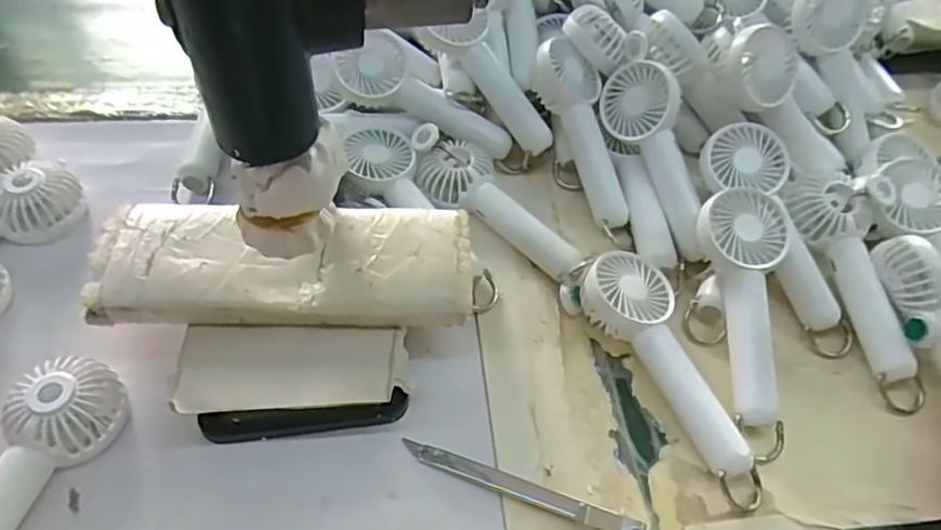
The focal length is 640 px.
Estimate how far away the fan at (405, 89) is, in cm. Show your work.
Edge pixels: (332, 66), (511, 137)
Real size ~ 14.8 cm
Apparent size = sqrt((511 - 332)**2 + (137 - 66)**2) = 193 px
Depth = focal length * real size / apparent size = 640 * 14.8 / 193 = 49.1 cm
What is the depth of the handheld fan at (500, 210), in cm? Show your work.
Edge pixels: (424, 154), (583, 258)
Real size ~ 13.6 cm
Apparent size = sqrt((583 - 424)**2 + (258 - 154)**2) = 190 px
Depth = focal length * real size / apparent size = 640 * 13.6 / 190 = 45.8 cm
